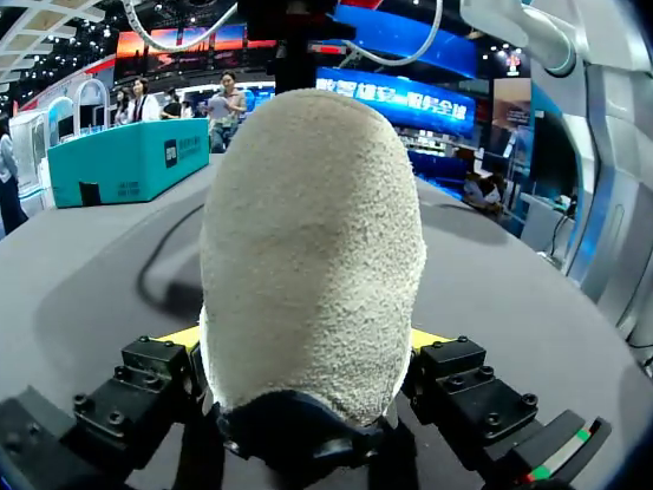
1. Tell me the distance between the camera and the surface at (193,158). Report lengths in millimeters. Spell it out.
Five hundred twenty-eight millimetres.
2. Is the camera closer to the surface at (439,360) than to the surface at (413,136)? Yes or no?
Yes.
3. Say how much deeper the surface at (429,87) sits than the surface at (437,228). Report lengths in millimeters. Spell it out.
One thousand seven hundred twenty-nine millimetres.
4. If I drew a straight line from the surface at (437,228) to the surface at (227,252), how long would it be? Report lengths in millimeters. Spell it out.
Three hundred twenty-six millimetres.
